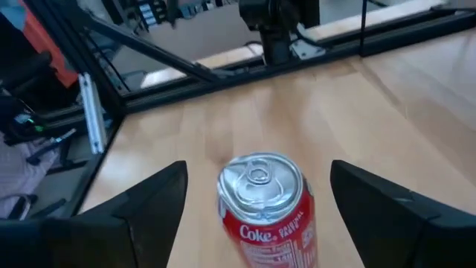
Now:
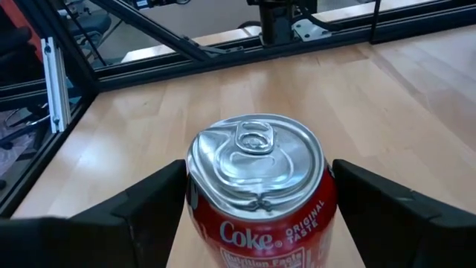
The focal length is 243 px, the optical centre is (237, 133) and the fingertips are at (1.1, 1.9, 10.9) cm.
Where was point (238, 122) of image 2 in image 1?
[249, 159]
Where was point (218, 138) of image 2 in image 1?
[236, 171]
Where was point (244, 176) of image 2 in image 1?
[253, 199]
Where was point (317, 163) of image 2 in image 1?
[298, 186]
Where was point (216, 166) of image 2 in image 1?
[236, 192]
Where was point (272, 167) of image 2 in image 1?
[270, 192]
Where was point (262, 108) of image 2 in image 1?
[267, 121]
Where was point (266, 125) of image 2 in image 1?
[267, 161]
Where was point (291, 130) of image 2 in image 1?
[283, 163]
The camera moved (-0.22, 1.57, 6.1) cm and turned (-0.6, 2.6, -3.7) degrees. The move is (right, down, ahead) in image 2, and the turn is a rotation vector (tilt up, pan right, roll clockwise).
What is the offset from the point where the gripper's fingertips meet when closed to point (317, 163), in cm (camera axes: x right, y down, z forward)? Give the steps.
Same point in image 1: (298, 186)
Lens distortion: small
Without the rotation = (298, 186) rotated by (0.6, -2.6, 3.7) degrees = (283, 186)
Disparity in x = 283 - 317 = -34 px
Pixels from centre = 283 - 237 = 46 px
Depth = (focal length * move right - pixels from centre * move ahead) / disparity = (243 * (-0.22) - 46 * 6.1) / (-34) = (-53.46 - 280.6) / (-34) = -334.06 / (-34) = 9.8 cm
Right of the camera = (x - centre x) * depth / focal length = (317 - 237) * 9.8 / 243 = 3.2 cm
Down from the camera = (y - centre y) * depth / focal length = (163 - 133) * 9.8 / 243 = 1.2 cm
Offset = (right, down, depth) - fingertips = (3.2, 1.2, 9.8) - (1.1, 1.9, 10.9) = (2.1, -0.7, -1.1) cm
Would closing now pinch that exact spot? maybe
